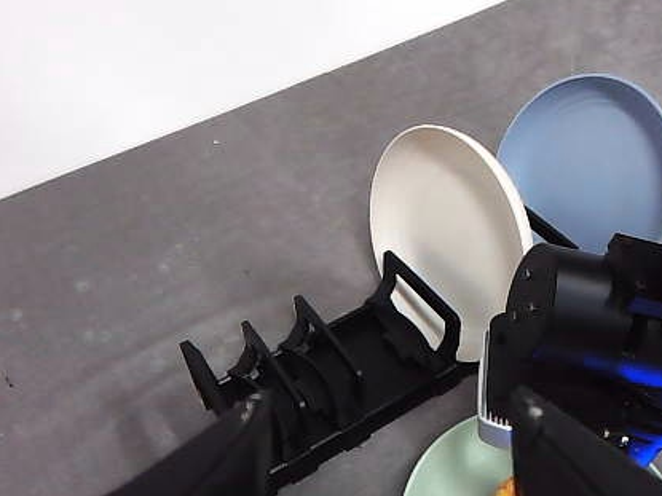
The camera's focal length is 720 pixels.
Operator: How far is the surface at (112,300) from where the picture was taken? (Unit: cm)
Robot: 74.0 cm.
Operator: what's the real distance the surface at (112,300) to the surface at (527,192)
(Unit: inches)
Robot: 16.7 in.
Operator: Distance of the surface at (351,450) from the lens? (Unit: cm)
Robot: 58.4 cm.
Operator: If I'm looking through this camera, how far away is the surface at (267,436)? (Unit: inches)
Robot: 4.6 in.
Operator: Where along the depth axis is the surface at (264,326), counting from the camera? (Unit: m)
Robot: 0.693 m.
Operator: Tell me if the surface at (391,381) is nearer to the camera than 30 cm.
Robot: No.
